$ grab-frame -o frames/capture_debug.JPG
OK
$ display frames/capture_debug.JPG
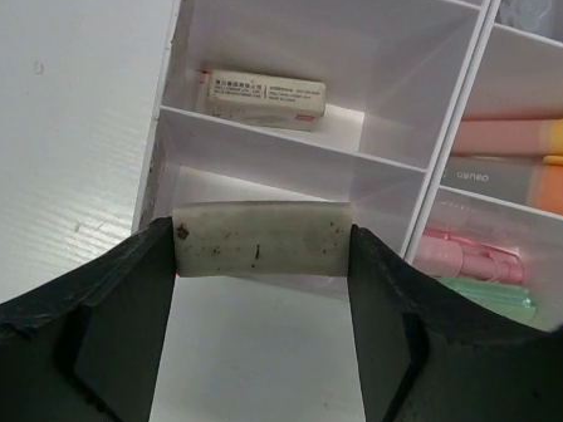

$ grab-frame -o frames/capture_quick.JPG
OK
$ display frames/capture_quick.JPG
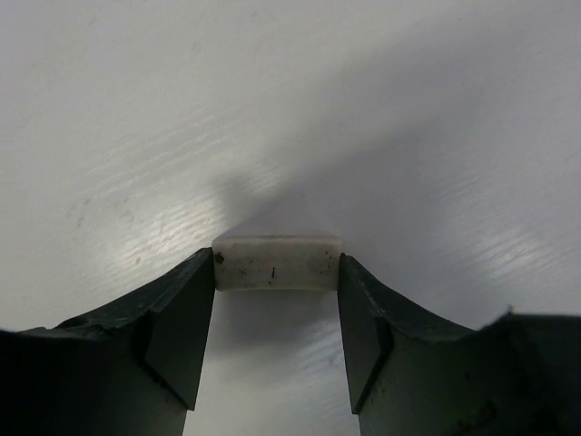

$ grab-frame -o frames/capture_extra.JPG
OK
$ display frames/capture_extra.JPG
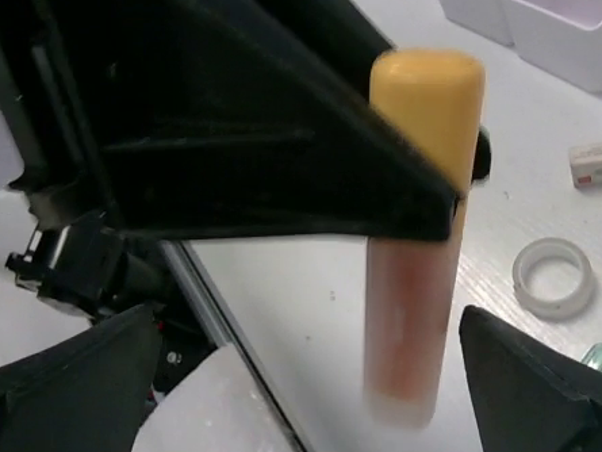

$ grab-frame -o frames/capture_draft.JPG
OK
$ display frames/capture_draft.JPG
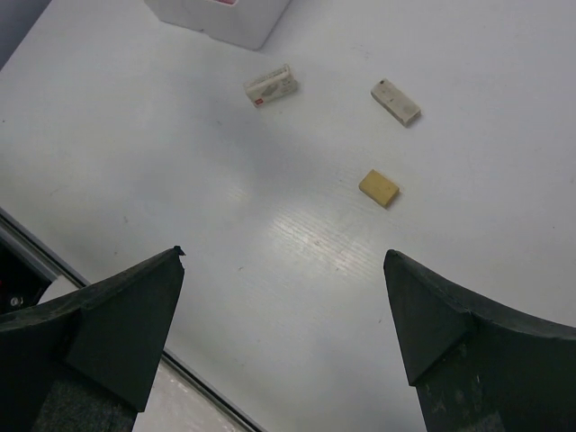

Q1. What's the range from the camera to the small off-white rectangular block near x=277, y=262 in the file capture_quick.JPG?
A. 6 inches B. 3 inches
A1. A

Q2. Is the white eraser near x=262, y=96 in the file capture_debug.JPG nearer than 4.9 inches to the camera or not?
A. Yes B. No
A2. B

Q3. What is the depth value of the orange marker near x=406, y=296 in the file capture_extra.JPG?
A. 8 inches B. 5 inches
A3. B

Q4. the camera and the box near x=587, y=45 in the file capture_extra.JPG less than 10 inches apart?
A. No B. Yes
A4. A

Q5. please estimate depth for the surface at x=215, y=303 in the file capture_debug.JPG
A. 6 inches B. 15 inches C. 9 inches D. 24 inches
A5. C

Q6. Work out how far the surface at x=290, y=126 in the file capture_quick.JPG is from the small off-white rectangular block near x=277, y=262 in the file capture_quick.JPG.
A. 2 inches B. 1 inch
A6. A

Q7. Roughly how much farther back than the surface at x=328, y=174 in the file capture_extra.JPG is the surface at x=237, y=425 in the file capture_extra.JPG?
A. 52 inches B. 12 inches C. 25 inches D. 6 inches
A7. B

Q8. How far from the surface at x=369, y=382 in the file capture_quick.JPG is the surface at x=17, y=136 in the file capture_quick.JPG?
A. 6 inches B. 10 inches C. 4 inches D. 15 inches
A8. A

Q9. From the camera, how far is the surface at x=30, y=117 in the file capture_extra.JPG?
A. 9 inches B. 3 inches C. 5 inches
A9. C

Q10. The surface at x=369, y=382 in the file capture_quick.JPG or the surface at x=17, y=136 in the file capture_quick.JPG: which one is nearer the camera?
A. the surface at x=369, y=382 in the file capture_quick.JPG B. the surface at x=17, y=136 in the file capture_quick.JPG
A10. A

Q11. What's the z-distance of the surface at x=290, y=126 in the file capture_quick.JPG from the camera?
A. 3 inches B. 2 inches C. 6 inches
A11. C

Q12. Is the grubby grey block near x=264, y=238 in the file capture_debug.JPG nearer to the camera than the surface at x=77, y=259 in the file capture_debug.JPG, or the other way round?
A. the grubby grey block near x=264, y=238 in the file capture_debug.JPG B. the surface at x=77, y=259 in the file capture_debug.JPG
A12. A

